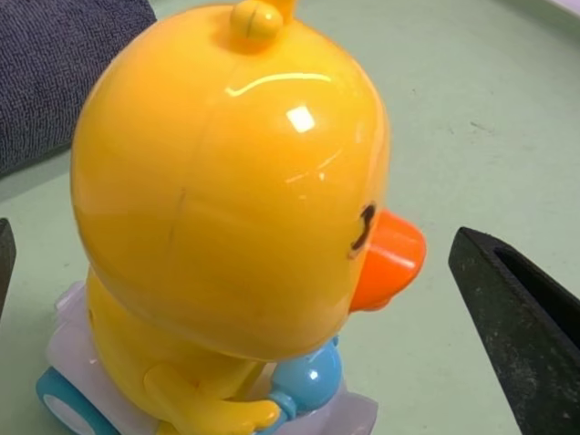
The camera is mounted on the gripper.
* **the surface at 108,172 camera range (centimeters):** 8.2
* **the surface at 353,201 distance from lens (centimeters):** 8.5
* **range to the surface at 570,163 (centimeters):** 27.9
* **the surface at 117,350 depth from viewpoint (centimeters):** 12.0
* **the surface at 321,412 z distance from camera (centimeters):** 12.8
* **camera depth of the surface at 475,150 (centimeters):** 27.1
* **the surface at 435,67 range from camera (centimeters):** 30.9
